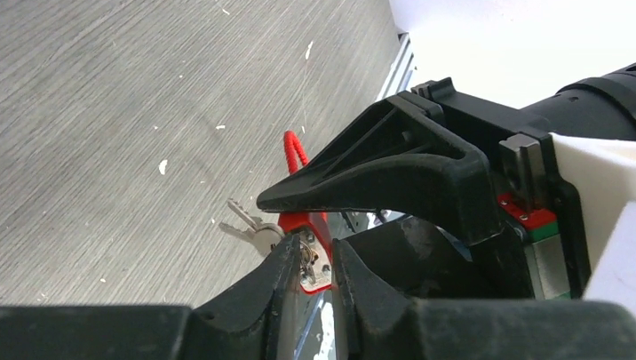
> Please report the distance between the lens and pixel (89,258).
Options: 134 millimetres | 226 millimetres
226 millimetres
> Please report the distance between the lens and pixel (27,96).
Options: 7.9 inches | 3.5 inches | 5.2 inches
7.9 inches
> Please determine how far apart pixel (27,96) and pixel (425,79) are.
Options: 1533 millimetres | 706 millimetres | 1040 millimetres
706 millimetres
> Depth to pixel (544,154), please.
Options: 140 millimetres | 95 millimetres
95 millimetres
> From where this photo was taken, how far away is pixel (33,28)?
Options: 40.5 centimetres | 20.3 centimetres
20.3 centimetres
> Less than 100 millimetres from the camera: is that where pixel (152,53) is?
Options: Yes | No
No
